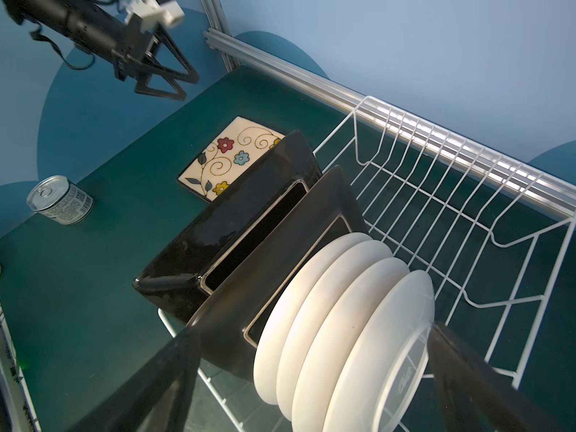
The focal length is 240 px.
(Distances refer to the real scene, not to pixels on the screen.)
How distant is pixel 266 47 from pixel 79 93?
1.443 feet

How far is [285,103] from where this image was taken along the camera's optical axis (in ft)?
1.99

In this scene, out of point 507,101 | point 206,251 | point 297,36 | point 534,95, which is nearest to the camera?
point 206,251

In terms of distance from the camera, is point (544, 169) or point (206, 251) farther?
point (544, 169)

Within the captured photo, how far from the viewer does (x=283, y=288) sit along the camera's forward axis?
0.737ft

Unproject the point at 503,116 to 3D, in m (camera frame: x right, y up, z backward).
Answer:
(0.338, 0.145, -0.341)

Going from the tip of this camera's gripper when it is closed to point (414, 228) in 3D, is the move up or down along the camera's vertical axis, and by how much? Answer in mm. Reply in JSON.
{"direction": "up", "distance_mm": 24}

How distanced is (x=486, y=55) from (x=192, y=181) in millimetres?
549

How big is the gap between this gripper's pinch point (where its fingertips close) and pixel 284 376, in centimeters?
14.9

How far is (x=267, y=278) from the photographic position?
0.22 m

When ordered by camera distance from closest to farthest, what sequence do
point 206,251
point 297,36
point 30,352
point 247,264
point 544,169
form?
point 247,264
point 206,251
point 544,169
point 30,352
point 297,36

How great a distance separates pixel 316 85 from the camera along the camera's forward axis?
0.50 m

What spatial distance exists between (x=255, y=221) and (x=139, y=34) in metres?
0.31

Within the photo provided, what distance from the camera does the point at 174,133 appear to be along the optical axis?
2.056ft

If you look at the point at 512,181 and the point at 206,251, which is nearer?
the point at 206,251

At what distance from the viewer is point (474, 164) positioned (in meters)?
0.36

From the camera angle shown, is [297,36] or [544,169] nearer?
[544,169]

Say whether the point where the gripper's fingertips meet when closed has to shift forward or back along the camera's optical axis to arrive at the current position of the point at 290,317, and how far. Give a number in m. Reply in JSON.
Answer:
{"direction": "forward", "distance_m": 0.121}

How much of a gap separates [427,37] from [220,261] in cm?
42.0

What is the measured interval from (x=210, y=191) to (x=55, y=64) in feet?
1.29

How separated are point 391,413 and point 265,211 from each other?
0.694ft

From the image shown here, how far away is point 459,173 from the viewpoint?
42.7 cm

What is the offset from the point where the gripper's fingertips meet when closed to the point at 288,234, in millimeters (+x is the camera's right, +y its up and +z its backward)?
(-6, 28, -123)

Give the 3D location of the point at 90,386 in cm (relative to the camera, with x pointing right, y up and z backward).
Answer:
(-28.8, -23.4, -40.6)

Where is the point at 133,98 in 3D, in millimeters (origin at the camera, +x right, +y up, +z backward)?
(-393, 285, -637)

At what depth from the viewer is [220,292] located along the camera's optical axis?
205 mm

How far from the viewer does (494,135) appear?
0.37 meters
